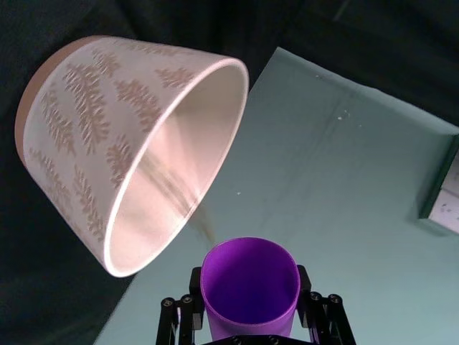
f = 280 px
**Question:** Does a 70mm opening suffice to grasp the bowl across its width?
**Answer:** no

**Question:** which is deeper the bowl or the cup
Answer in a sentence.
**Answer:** It's the cup.

